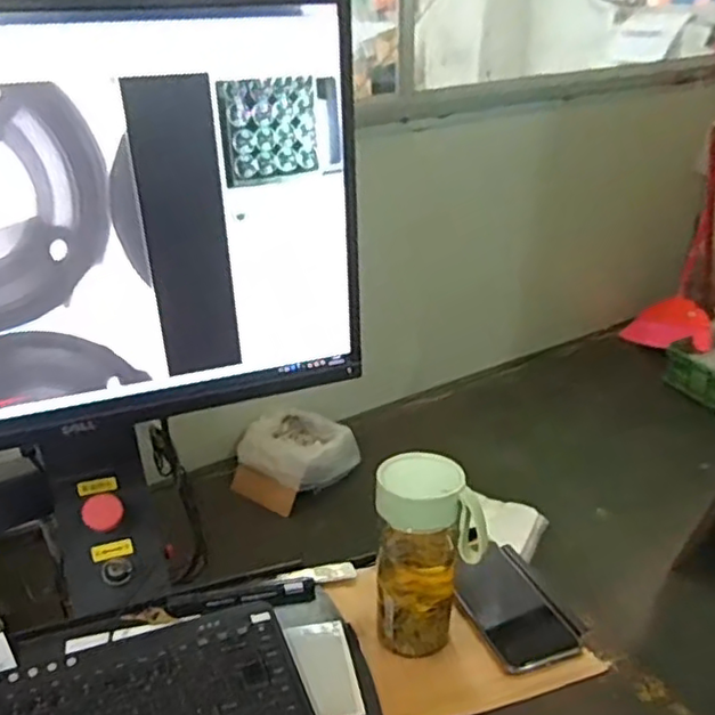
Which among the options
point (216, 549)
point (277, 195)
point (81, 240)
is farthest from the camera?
point (216, 549)

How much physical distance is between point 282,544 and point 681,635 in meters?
1.11

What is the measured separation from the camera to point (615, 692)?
4.617 feet

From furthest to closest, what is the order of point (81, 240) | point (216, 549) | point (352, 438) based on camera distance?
point (352, 438)
point (216, 549)
point (81, 240)

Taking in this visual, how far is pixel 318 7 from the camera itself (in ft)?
1.97

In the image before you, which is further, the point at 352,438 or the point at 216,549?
the point at 352,438

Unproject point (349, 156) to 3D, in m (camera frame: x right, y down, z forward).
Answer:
(-0.009, -0.169, 0.645)

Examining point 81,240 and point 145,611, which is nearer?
point 81,240

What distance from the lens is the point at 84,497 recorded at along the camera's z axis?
721mm

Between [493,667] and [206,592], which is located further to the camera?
[206,592]

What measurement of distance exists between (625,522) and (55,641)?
183.6cm

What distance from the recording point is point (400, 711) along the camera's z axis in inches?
21.37

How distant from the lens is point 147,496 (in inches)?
29.75

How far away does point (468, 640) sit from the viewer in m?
0.62

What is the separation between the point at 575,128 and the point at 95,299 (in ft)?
8.13

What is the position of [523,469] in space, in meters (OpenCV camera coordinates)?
(0.510, 0.354, 2.166)

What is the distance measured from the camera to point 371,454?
7.182 ft

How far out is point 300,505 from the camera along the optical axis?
2.13 m

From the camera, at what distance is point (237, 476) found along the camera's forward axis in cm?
210.7

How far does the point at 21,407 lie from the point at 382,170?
2.40 m

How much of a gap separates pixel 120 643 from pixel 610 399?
6.703 feet

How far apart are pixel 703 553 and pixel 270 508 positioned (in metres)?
1.17

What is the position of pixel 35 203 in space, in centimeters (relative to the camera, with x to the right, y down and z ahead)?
(-24.8, -11.5, 55.3)
